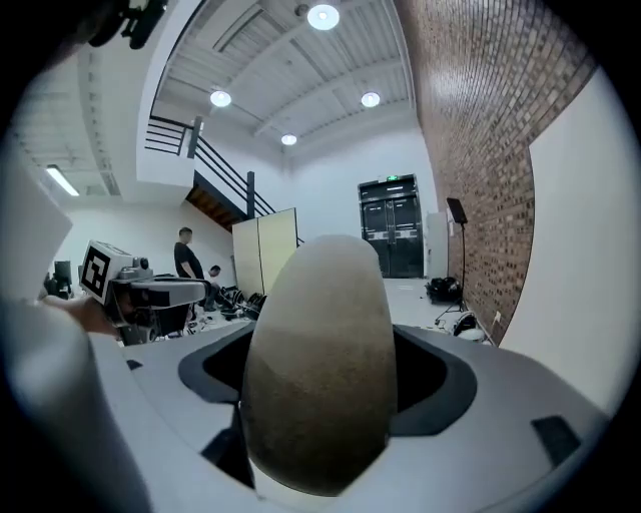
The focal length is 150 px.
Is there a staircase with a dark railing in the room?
Yes, there is a staircase with a dark railing towards the back left.

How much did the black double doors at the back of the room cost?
The photo can't show what the doors cost, so I can't tell.

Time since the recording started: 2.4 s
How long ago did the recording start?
The recording started 2.4 s ago.

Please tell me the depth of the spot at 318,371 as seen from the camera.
0.10 metres

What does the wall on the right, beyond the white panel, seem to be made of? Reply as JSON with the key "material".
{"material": "brick"}

